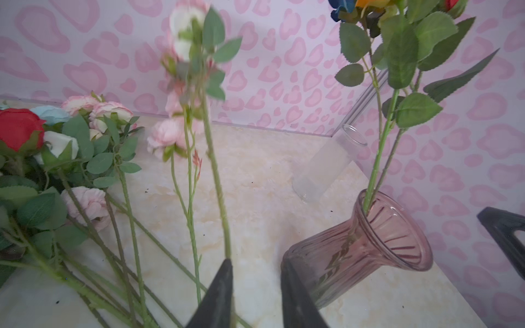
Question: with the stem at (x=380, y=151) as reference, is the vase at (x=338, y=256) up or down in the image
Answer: down

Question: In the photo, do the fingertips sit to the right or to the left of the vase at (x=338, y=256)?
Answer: left

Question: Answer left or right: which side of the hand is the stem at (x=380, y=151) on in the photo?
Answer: right

